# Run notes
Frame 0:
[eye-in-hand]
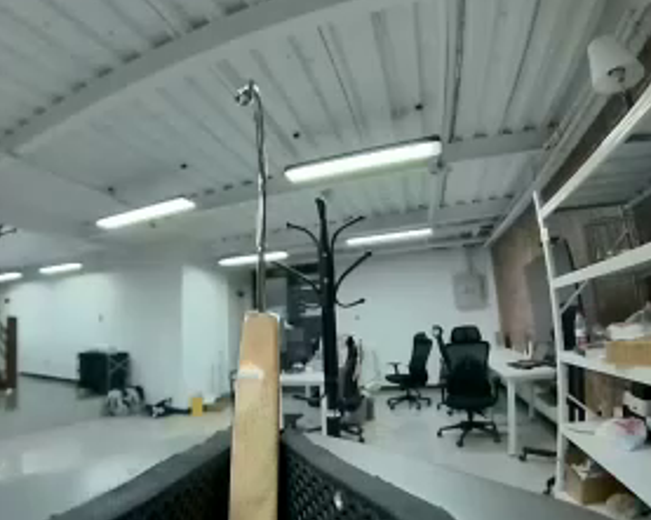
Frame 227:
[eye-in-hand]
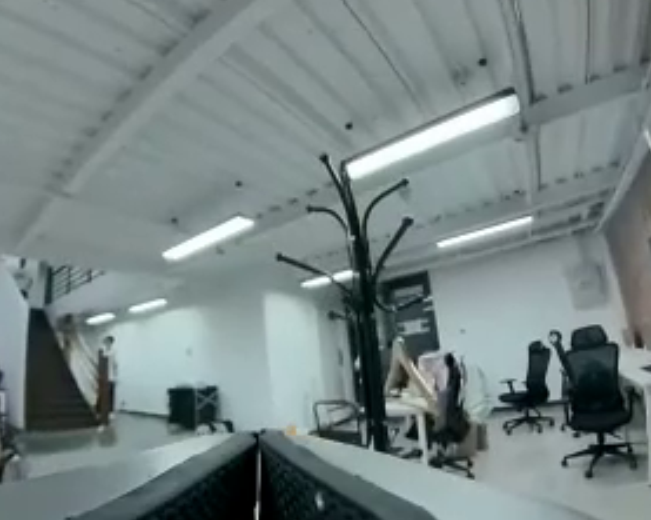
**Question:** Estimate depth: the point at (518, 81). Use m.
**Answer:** 2.2

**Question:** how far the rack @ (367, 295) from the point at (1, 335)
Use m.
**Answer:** 6.7

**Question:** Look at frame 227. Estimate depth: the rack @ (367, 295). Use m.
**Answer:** 0.9

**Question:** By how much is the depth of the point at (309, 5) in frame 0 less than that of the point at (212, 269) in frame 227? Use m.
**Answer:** 4.0

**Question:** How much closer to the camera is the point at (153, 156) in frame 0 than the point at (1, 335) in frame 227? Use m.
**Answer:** 1.4

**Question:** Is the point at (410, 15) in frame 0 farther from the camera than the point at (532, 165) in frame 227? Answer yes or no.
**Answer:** no

